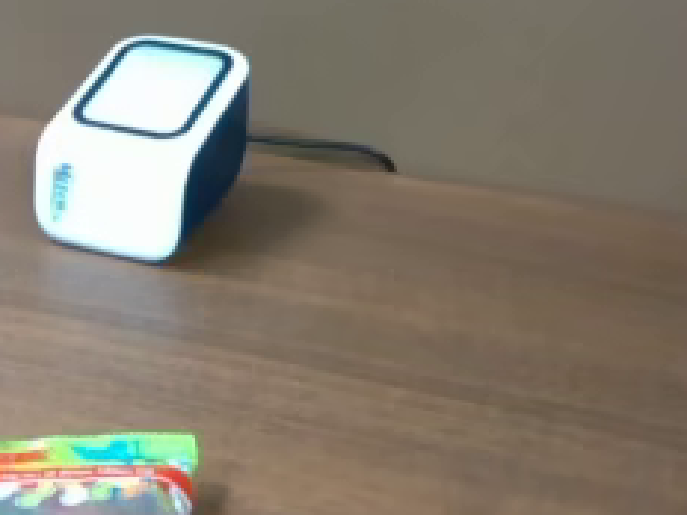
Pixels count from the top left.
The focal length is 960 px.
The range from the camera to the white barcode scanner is 0.503 m.
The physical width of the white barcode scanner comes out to 0.111 m.
